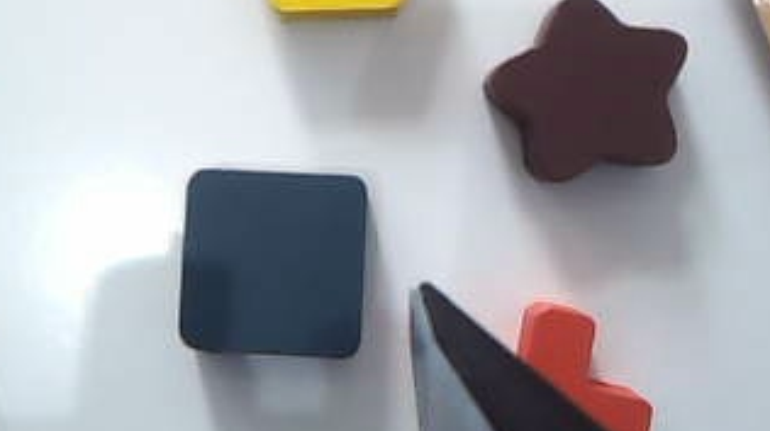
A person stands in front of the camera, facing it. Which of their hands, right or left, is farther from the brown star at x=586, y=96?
right
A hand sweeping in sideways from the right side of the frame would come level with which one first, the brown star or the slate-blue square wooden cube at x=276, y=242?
the brown star
